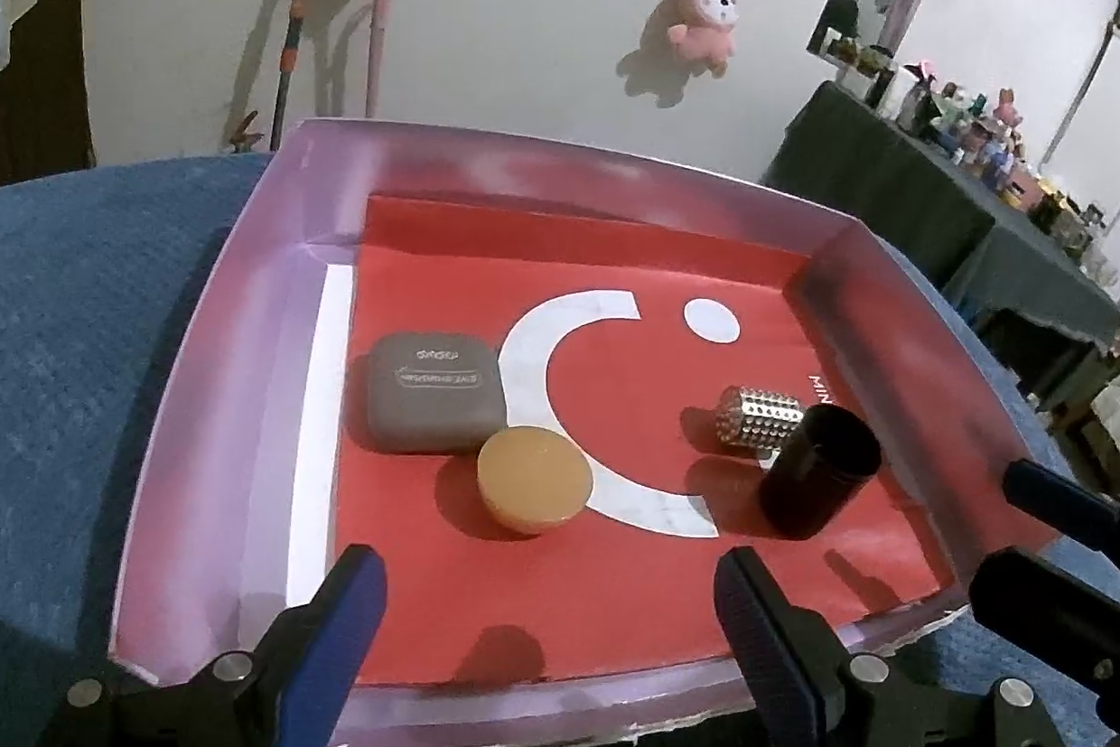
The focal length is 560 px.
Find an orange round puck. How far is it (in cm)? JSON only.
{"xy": [535, 480], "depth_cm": 17.8}
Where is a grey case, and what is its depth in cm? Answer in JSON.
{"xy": [434, 390], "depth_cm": 19.1}
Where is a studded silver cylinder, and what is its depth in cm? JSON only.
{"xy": [759, 417], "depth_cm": 21.9}
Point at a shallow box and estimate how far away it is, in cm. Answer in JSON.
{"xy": [210, 411], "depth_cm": 13.4}
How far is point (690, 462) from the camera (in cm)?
22.3
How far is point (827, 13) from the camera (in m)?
1.032
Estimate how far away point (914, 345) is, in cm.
25.4
